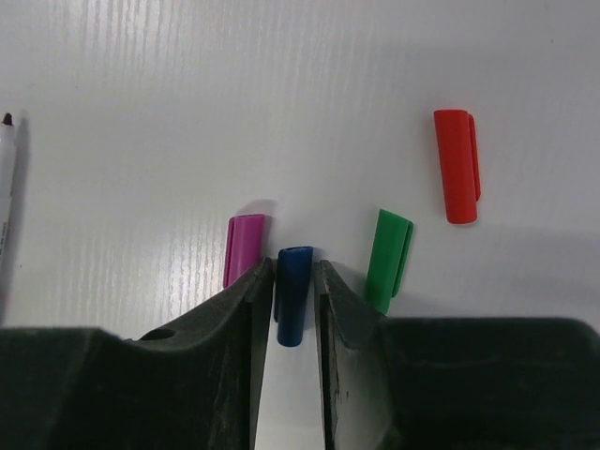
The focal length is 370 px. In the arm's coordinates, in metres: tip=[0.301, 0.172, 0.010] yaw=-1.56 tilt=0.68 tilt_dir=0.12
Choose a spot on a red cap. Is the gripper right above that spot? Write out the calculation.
Red cap: pixel (455, 124)
Going straight down, the gripper lands at: (299, 263)
Offset right in the image ≈ 0.055 m
Offset up in the image ≈ 0.055 m
Image right, in the arm's axes = (cos(yaw), sin(yaw)) = (cos(-1.56), sin(-1.56)) = (0.011, -1.000)
Image up, in the arm's axes = (-sin(yaw), cos(yaw)) = (1.000, 0.011)
Move = offset right × image right + offset up × image up = 0.055 × (0.011, -1.000) + 0.055 × (1.000, 0.011) = (0.056, -0.054) m
Target = tip + move = (0.301, 0.172) + (0.056, -0.054) = (0.357, 0.118) m
Length of the move = √(0.056² + (-0.054)²) = 0.078 m
Lined up (within 0.02 m)? 0.078 ≥ 0.02, so no
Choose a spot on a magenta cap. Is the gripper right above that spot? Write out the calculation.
Magenta cap: pixel (245, 232)
Going straight down, the gripper lands at: (299, 263)
Offset right in the image ≈ -0.020 m
Offset up in the image ≈ 0.015 m
Image right, in the arm's axes = (cos(yaw), sin(yaw)) = (cos(-1.56), sin(-1.56)) = (0.011, -1.000)
Image up, in the arm's axes = (-sin(yaw), cos(yaw)) = (1.000, 0.011)
Move = offset right × image right + offset up × image up = -0.020 × (0.011, -1.000) + 0.015 × (1.000, 0.011) = (0.015, 0.020) m
Target = tip + move = (0.301, 0.172) + (0.015, 0.020) = (0.316, 0.192) m
Length of the move = √(0.015² + 0.020²) = 0.025 m
Lined up (within 0.02 m)? 0.025 ≥ 0.02, so no
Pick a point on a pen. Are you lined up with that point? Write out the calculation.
Pen: pixel (7, 130)
Going straight down, the gripper lands at: (299, 263)
Offset right in the image ≈ -0.115 m
Offset up in the image ≈ 0.052 m
Image right, in the arm's axes = (cos(yaw), sin(yaw)) = (cos(-1.56), sin(-1.56)) = (0.011, -1.000)
Image up, in the arm's axes = (-sin(yaw), cos(yaw)) = (1.000, 0.011)
Move = offset right × image right + offset up × image up = -0.115 × (0.011, -1.000) + 0.052 × (1.000, 0.011) = (0.051, 0.116) m
Target = tip + move = (0.301, 0.172) + (0.051, 0.116) = (0.352, 0.288) m
Length of the move = √(0.051² + 0.116²) = 0.127 m
Lined up (within 0.02 m)? 0.127 ≥ 0.02, so no
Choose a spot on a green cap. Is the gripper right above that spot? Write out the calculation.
Green cap: pixel (395, 230)
Going straight down, the gripper lands at: (299, 263)
Offset right in the image ≈ 0.036 m
Offset up in the image ≈ 0.017 m
Image right, in the arm's axes = (cos(yaw), sin(yaw)) = (cos(-1.56), sin(-1.56)) = (0.011, -1.000)
Image up, in the arm's axes = (-sin(yaw), cos(yaw)) = (1.000, 0.011)
Move = offset right × image right + offset up × image up = 0.036 × (0.011, -1.000) + 0.017 × (1.000, 0.011) = (0.017, -0.036) m
Target = tip + move = (0.301, 0.172) + (0.017, -0.036) = (0.318, 0.136) m
Length of the move = √(0.017² + (-0.036)²) = 0.040 m
Lined up (within 0.02 m)? 0.040 ≥ 0.02, so no
